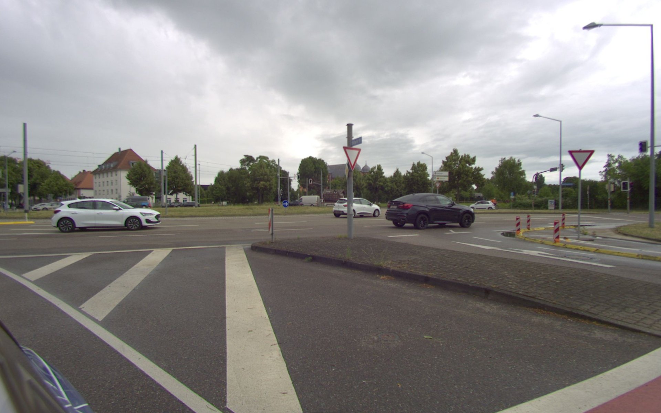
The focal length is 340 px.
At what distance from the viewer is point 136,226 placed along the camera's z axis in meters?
16.1

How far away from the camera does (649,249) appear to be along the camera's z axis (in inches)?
363

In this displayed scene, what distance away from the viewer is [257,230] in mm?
15956

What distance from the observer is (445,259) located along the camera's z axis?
6.83m

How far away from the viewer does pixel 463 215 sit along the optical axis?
17.1m

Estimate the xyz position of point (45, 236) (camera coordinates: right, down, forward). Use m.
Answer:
(-11.66, 1.25, 14.31)

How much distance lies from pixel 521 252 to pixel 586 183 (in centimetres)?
5730

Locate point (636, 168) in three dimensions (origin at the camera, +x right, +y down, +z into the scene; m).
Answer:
(44.86, -5.10, 49.48)

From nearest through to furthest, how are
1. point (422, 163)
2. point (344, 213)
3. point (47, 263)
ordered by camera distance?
point (47, 263)
point (344, 213)
point (422, 163)

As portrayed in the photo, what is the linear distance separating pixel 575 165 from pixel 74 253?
16437 mm

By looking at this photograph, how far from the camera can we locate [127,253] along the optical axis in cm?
952

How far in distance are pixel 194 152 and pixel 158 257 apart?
136ft

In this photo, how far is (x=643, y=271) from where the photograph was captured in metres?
6.32

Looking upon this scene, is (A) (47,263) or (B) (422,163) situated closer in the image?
(A) (47,263)

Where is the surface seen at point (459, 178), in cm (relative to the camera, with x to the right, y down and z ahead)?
(2286, -448, 5877)

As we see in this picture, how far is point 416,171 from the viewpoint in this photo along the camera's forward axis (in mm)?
71293

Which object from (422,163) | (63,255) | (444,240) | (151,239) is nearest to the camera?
(63,255)

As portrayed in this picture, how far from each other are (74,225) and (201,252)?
9587 millimetres

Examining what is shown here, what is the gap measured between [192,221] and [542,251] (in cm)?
1943

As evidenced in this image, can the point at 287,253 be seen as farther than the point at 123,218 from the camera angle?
No

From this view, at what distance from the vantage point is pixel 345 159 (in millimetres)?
10685

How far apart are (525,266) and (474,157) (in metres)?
58.2

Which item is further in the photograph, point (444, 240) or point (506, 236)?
point (506, 236)
